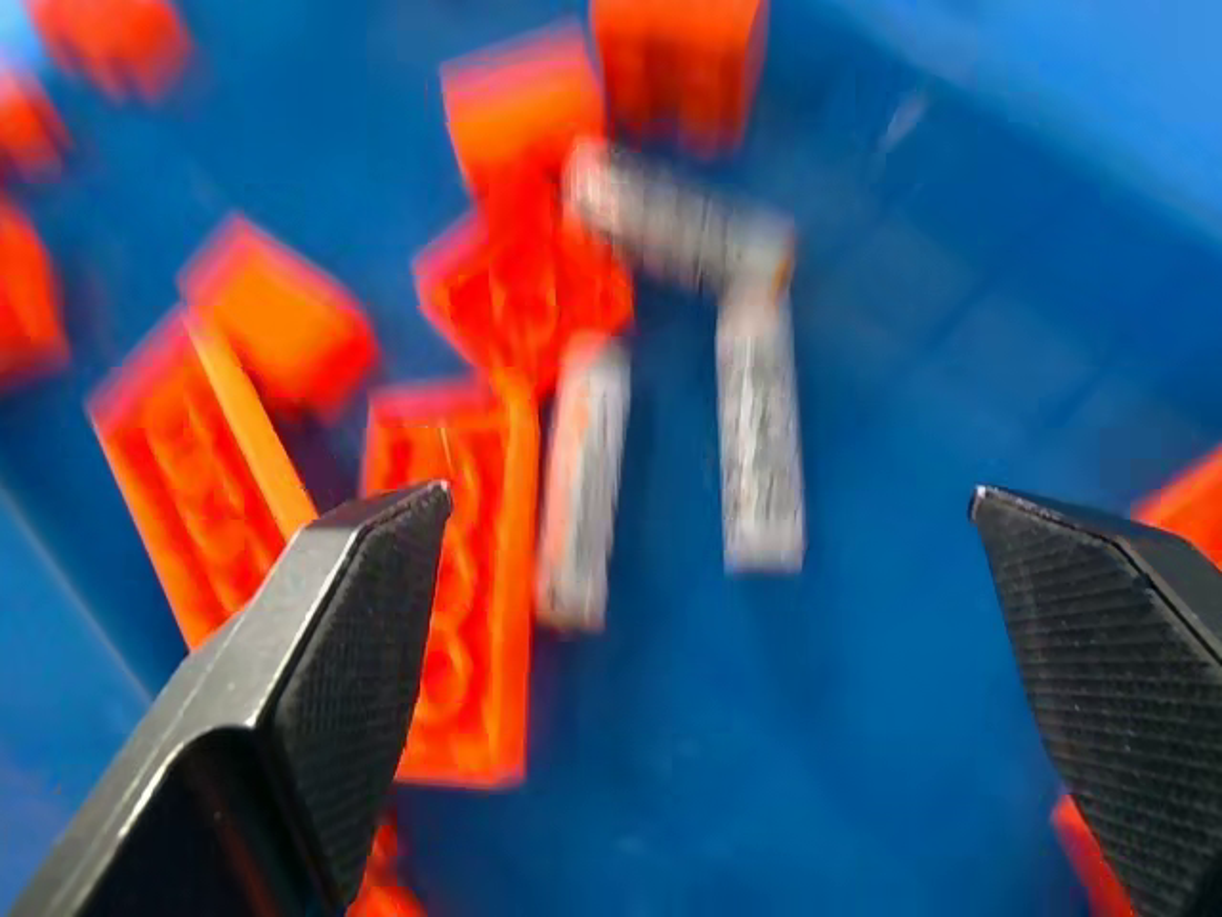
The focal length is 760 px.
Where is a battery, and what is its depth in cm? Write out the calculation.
Position in the image: (592, 392)
Opposite edges: (565, 629), (599, 337)
Span in pixels = sqrt((599 - 565)^2 + (629 - 337)^2) = 294 px
Actual span: about 5.8 cm
Distance from the camera = focal length * actual span / span in pixels = 760 * 5.8 / 294 = 15.0 cm
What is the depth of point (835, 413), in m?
0.152
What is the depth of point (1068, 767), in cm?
8.0
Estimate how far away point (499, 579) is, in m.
0.132
